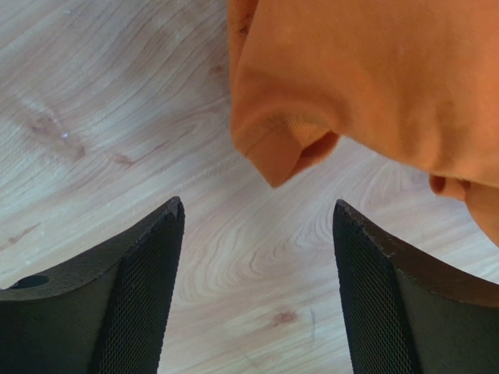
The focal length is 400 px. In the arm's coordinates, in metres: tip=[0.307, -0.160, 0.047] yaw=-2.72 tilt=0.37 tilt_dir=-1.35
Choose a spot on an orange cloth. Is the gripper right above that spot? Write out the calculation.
Orange cloth: pixel (445, 47)
Where the gripper would land: (251, 157)
Error right in the image: about 0.049 m
Error up in the image: about 0.065 m
Image right, in the arm's axes = (cos(yaw), sin(yaw)) = (cos(-2.72), sin(-2.72)) = (-0.912, -0.409)
Image up, in the arm's axes = (-sin(yaw), cos(yaw)) = (0.409, -0.912)
Move = error right * image right + error up * image up = 0.049 * (-0.912, -0.409) + 0.065 * (0.409, -0.912) = (-0.018, -0.079) m
Goal = tip + move = (0.307, -0.160) + (-0.018, -0.079) = (0.289, -0.239) m
Distance to move = sqrt((-0.018)^2 + (-0.079)^2) = 0.081 m
Lined up (within 0.02 m)? 0.081 >= 0.02, so no
